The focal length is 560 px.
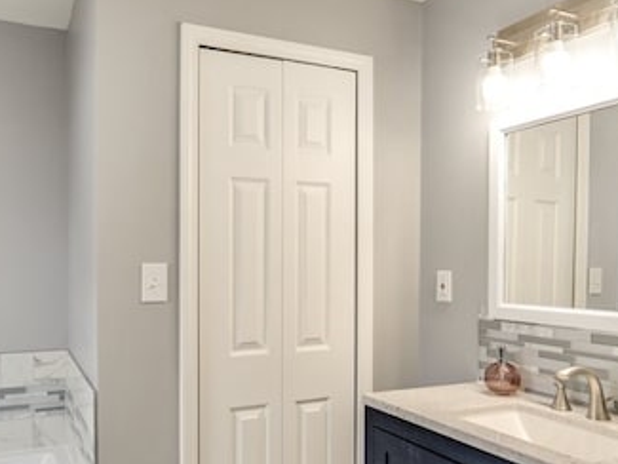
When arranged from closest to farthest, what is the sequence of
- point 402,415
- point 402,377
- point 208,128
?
1. point 402,415
2. point 208,128
3. point 402,377

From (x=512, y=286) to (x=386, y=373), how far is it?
2.05 feet

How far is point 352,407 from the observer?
2.16 metres

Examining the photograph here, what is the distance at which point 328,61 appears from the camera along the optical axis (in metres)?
2.16

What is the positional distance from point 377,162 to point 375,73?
35 cm

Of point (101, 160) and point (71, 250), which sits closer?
point (101, 160)

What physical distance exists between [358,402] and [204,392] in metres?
0.65

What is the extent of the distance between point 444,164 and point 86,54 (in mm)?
1391

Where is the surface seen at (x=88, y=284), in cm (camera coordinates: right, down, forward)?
(-77, 18, 184)

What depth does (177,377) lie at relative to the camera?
5.94 ft

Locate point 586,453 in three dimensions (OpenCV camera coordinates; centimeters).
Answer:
(68, 56, 144)

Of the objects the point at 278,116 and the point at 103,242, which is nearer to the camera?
the point at 103,242

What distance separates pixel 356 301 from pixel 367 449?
2.11ft

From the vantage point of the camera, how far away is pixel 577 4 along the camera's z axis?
176 centimetres

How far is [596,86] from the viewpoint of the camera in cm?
172

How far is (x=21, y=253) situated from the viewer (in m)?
2.43

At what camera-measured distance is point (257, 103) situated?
2.00m

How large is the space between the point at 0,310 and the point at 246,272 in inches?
49.5

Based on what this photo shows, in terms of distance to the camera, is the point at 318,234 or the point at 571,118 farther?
the point at 318,234

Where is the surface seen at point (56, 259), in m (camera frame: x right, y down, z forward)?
(-1.20, 0.13, 2.50)

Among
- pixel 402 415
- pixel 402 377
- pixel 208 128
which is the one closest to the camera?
pixel 402 415

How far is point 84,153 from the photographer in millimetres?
1949

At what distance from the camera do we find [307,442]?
206 cm
